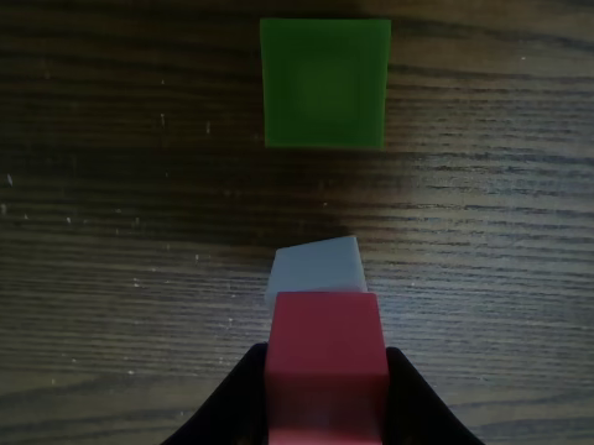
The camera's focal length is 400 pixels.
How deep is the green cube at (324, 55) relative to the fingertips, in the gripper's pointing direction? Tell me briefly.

Still 15mm.

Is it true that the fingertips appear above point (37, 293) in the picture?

No.

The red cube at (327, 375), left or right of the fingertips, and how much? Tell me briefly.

Best guess: 2mm to the right.

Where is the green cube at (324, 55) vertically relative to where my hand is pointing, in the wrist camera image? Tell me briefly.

Around 69mm up, I think.

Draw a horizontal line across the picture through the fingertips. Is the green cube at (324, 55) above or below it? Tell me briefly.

The green cube at (324, 55) appears above the fingertips in the picture.

